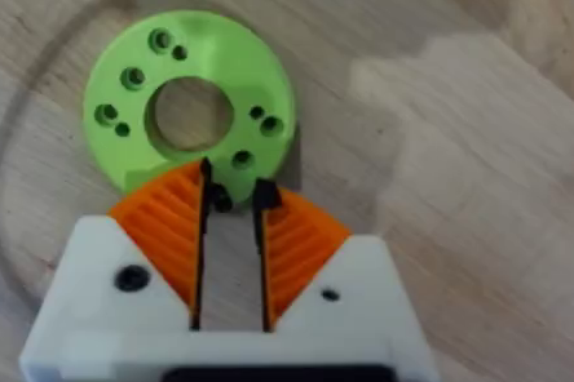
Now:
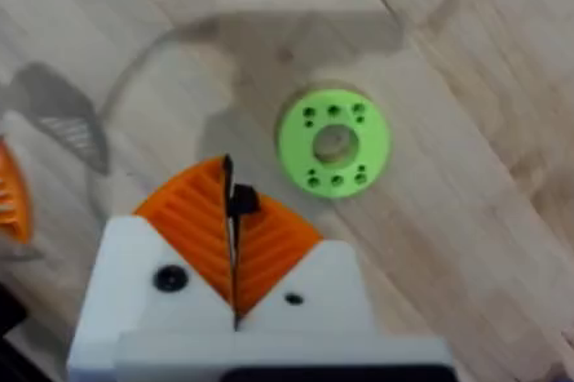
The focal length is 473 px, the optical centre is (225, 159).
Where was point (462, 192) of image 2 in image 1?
[508, 167]
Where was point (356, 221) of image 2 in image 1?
hidden
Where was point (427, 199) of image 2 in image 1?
[449, 193]
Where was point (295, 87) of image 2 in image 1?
hidden
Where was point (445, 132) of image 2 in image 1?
[452, 70]
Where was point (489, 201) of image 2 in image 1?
[561, 171]
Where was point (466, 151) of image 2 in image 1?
[499, 95]
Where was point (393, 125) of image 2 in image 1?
[354, 83]
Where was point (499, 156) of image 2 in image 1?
[563, 88]
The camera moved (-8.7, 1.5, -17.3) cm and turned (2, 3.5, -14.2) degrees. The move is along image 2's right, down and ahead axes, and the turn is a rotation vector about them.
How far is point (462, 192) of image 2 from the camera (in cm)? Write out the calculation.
Match in image 1: (508, 167)
Lens distortion: small
Without the rotation = (508, 167) rotated by (-2, -3.5, 14.2) degrees = (459, 247)
Disparity in y = 247 - 192 = 55 px
Pixels from centre = 247 - 159 = 88 px
Depth = (focal length * move down - pixels from centre * move ahead) / disparity = (473 * 1.5 - 88 * (-17.3)) / 55 = (709.5 - (-1522.4)) / 55 = 2231.9 / 55 = 40.6 cm
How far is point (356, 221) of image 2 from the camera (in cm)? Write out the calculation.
Match in image 1: hidden, so can't triangulate
Estimated depth ~ 41.2 cm
